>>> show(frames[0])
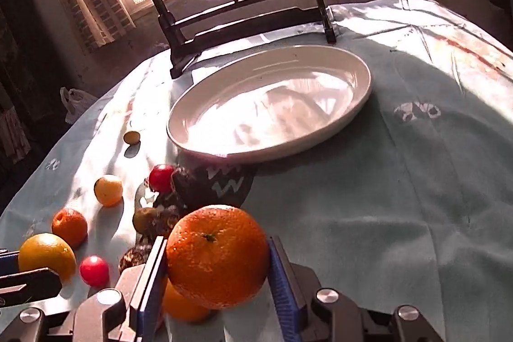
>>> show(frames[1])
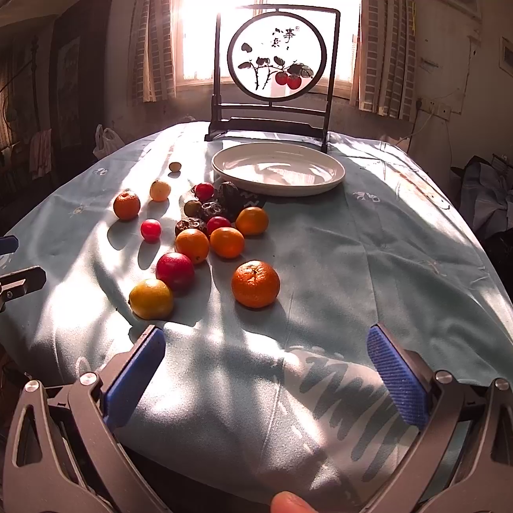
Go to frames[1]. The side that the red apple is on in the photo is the left.
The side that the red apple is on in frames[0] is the left.
